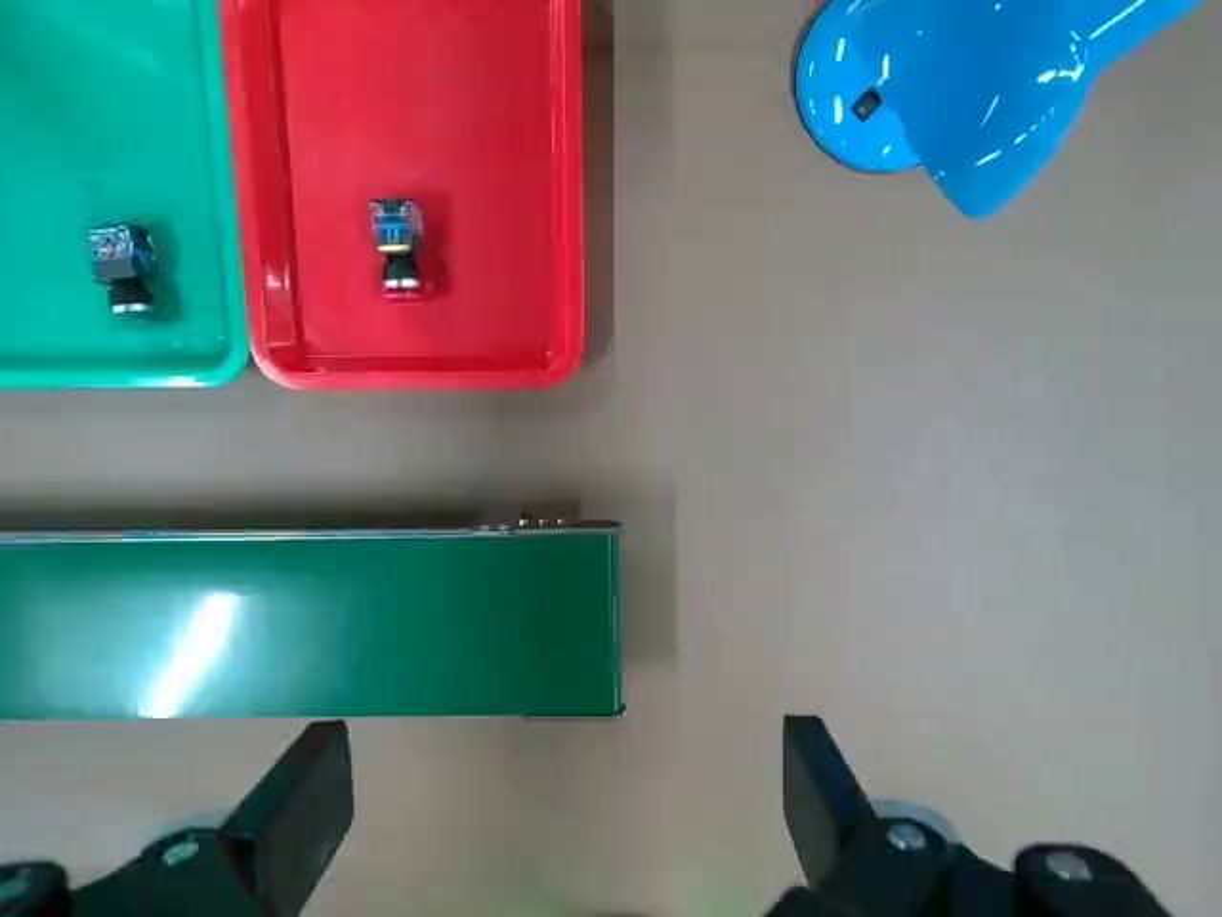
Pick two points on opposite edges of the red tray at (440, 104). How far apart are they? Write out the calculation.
True span ~ 25.8 cm
Opposite edges: (241, 195), (581, 191)
Apparent span = sqrt((581 - 241)**2 + (195 - 191)**2) = 340 px
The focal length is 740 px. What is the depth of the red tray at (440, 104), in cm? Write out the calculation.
Distance from the camera = focal length * true span / apparent span = 740 * 25.8 / 340 = 56.2 cm
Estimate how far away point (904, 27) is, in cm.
29.3
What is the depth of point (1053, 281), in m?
0.594
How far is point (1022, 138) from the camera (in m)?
0.296
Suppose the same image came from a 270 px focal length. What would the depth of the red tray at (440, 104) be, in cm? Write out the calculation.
Distance from the camera = focal length * true span / apparent span = 270 * 25.8 / 340 = 20.5 cm
